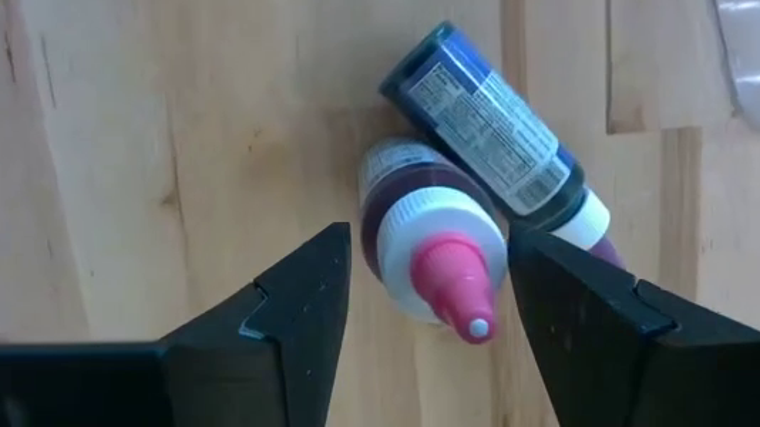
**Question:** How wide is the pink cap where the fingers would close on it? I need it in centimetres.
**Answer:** 1.2 centimeters

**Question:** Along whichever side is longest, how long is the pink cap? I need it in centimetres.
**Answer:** 2.2 centimeters

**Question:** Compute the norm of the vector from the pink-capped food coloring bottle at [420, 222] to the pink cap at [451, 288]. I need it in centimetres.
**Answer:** 1.7 centimeters

